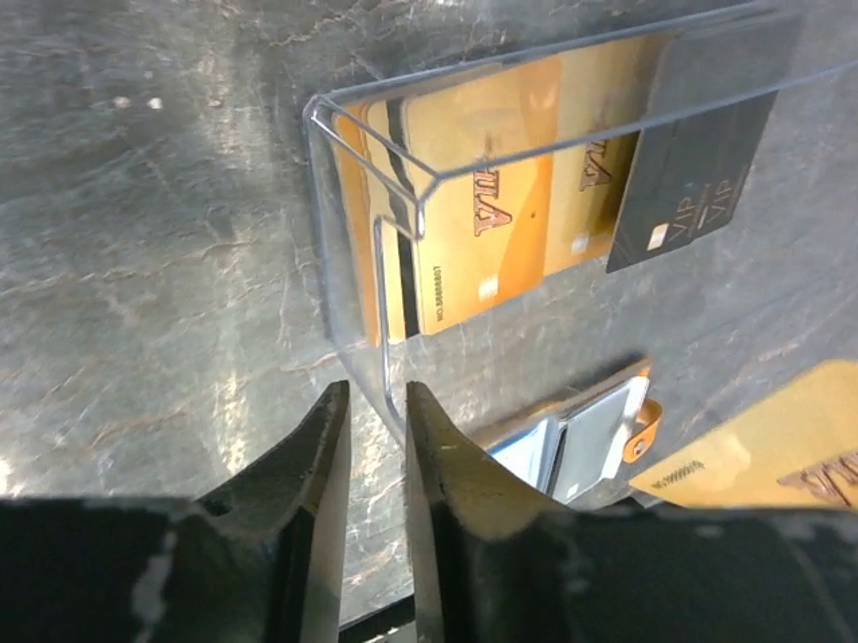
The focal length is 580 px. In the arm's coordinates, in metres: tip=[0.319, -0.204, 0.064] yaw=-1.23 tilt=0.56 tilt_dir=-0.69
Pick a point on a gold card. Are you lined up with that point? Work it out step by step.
Gold card: pixel (837, 445)
Going straight down, the gripper lands at: (299, 297)
Gap right in the image ≈ 0.067 m
Gap up in the image ≈ 0.013 m (as if seen from straight overhead; perspective puts the point's pixel below the landing spot)
Image right, in the arm's axes = (cos(yaw), sin(yaw)) = (cos(-1.23), sin(-1.23)) = (0.334, -0.942)
Image up, in the arm's axes = (-sin(yaw), cos(yaw)) = (0.942, 0.334)
Move = gap right × image right + gap up × image up = 0.067 × (0.334, -0.942) + 0.013 × (0.942, 0.334) = (0.035, -0.059) m
Goal = tip + move = (0.319, -0.204) + (0.035, -0.059) = (0.354, -0.263) m
Distance to move = √(0.035² + (-0.059)²) = 0.069 m
Lined up (within 0.02 m)? 0.069 ≥ 0.02, so no
